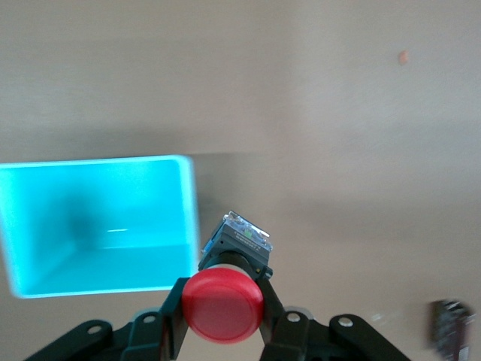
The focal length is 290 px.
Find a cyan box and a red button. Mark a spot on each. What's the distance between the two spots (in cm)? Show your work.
Cyan box: pixel (104, 226), depth ~ 29.7 cm
Red button: pixel (222, 301), depth ~ 13.1 cm
Offset across the image ~ 13.4 cm
Depth offset = 29.7 - 13.1 = 16.6 cm
Total distance = sqrt(offset across the image**2 + depth offset**2) = sqrt(13.4**2 + 16.6**2) = 21.3 cm
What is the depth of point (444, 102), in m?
0.28
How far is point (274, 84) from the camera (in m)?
0.27
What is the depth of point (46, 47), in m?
0.26
